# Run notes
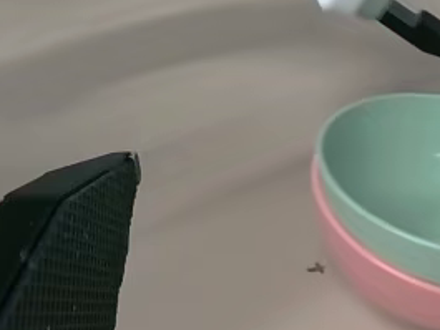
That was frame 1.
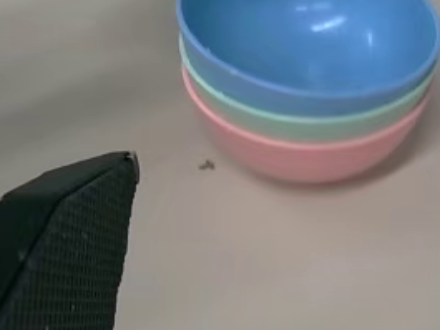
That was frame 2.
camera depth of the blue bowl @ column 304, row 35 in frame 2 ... 36 cm
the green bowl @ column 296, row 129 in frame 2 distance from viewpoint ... 29 cm
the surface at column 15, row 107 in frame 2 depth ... 38 cm
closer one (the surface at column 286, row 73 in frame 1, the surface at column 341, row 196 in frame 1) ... the surface at column 341, row 196 in frame 1
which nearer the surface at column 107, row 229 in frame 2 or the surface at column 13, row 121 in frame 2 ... the surface at column 107, row 229 in frame 2
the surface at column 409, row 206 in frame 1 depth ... 34 cm
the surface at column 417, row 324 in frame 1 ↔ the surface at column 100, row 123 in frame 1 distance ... 25 cm
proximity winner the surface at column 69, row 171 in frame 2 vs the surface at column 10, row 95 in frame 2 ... the surface at column 69, row 171 in frame 2
